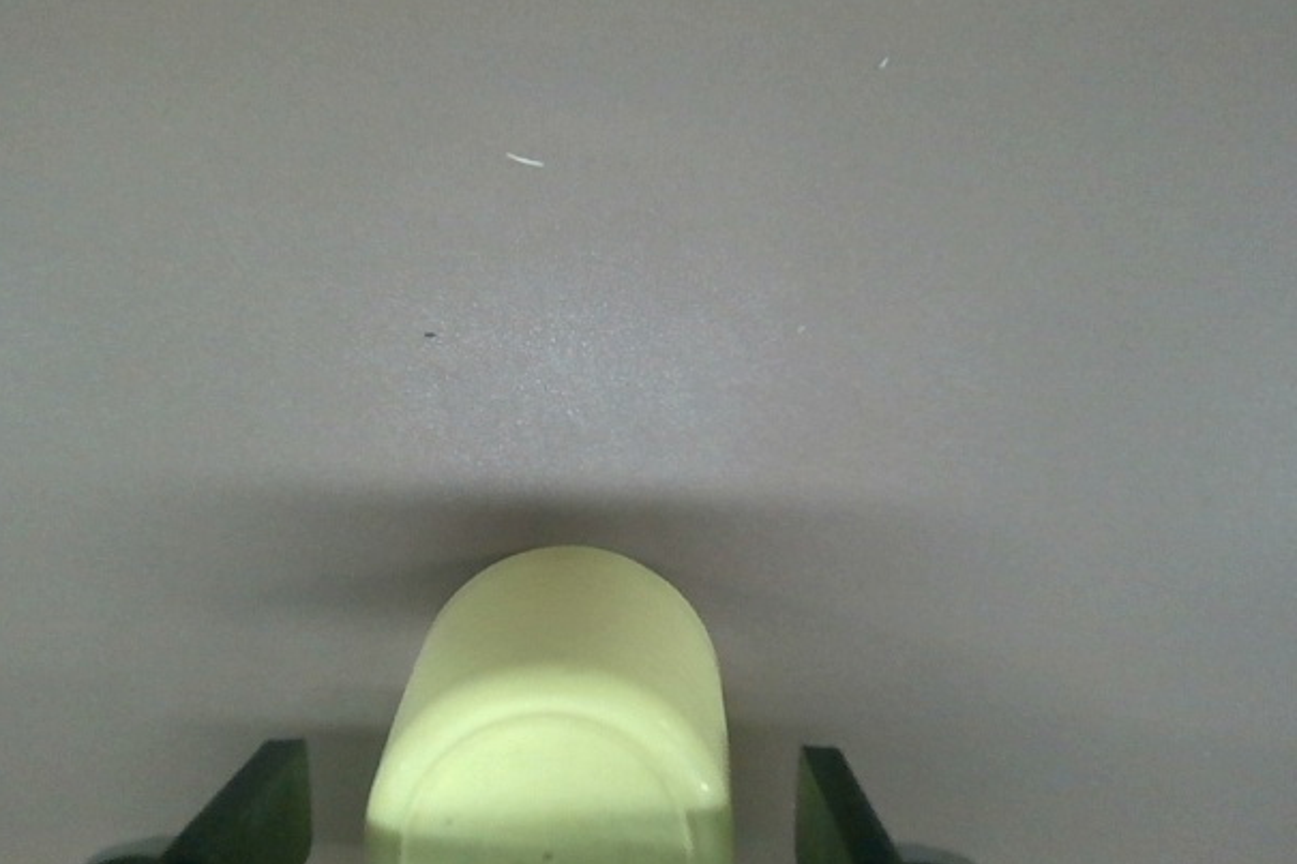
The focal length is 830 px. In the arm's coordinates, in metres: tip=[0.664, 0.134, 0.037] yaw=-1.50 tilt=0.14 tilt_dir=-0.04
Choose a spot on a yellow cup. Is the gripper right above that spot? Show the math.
Yellow cup: at (552, 798)
Where the gripper would land: (561, 766)
Gap right in the picture ~ 0.000 m
Gap up in the picture ~ 0.010 m (measured in the arm's xy plane; from this camera angle, the point appears below the landing spot)
Picture right, in the arm's axes = (cos(yaw), sin(yaw)) = (cos(-1.50), sin(-1.50)) = (0.071, -0.997)
Picture up, in the arm's axes = (-sin(yaw), cos(yaw)) = (0.997, 0.071)
Move = gap right * picture right + gap up * picture up = 0.000 * (0.071, -0.997) + 0.010 * (0.997, 0.071) = (0.010, 0.001) m
Target = tip + move = (0.664, 0.134) + (0.010, 0.001) = (0.674, 0.135) m
Length of the move = sqrt(0.010**2 + 0.001**2) = 0.010 m
Lined up (within 0.02 m)? 0.010 < 0.02, so yes
